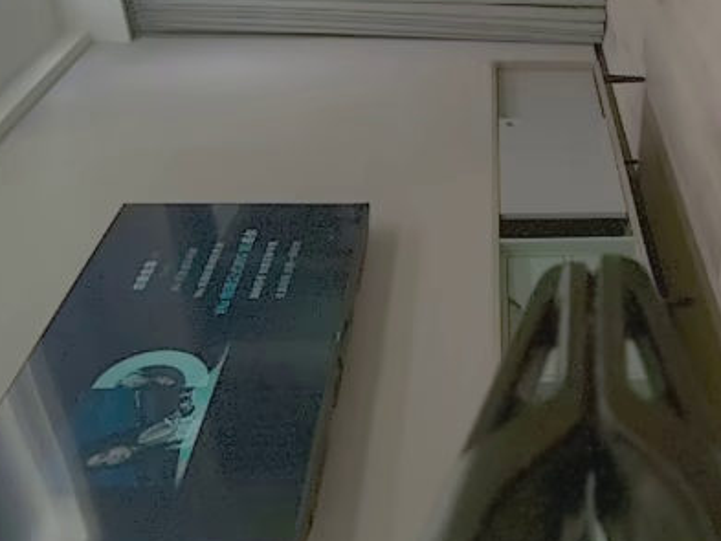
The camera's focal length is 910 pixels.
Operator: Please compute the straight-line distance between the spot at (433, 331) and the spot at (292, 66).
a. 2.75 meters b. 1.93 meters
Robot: b. 1.93 meters
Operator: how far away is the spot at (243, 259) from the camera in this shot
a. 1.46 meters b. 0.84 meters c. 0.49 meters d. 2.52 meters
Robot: d. 2.52 meters
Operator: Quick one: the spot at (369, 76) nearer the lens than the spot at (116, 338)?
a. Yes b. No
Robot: b. No
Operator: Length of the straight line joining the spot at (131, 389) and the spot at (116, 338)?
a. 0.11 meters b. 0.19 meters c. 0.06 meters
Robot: b. 0.19 meters
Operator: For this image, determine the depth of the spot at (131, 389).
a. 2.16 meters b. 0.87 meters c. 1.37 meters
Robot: a. 2.16 meters
